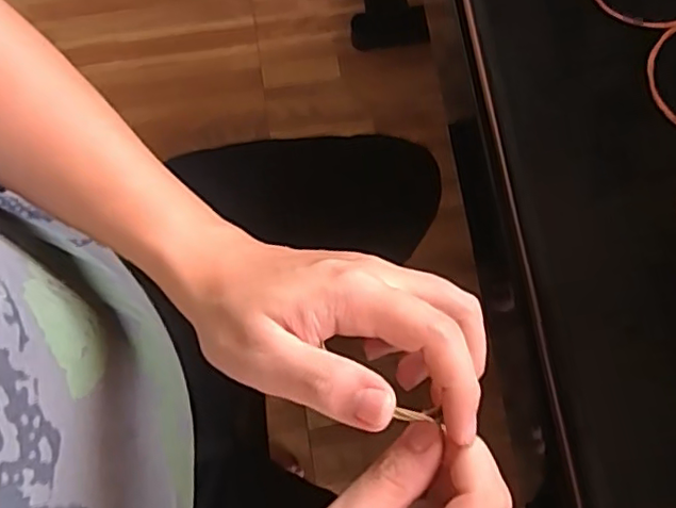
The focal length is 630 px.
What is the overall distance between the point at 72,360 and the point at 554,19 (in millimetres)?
2105

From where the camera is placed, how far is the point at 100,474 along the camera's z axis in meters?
0.321

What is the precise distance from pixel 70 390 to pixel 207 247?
89 millimetres

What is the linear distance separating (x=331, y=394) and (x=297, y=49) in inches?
41.46

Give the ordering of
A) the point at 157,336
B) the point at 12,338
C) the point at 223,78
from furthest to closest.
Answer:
the point at 223,78 → the point at 157,336 → the point at 12,338

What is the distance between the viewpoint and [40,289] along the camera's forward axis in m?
0.302

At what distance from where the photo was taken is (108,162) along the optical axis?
30.5 centimetres

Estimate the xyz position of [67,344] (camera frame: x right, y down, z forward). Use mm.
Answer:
(-123, 40, 298)

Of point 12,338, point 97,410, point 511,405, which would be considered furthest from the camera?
point 511,405

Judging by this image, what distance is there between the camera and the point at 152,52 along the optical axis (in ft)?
3.867

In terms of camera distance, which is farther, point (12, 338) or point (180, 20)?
point (180, 20)

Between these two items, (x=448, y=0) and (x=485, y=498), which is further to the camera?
(x=448, y=0)

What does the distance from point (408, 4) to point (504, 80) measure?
1.158 meters

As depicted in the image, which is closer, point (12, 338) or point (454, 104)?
point (12, 338)

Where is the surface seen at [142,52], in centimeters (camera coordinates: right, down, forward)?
(-37.0, -38.4, 117.7)

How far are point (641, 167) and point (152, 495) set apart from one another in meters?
1.716

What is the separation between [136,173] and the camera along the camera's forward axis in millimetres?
309

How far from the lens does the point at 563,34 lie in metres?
2.021

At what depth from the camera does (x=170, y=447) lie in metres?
0.395

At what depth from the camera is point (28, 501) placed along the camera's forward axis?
0.881ft

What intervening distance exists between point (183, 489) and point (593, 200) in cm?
169.8

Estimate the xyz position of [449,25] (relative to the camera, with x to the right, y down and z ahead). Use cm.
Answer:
(22.2, -45.3, 118.9)

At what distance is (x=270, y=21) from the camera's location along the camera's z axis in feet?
3.907
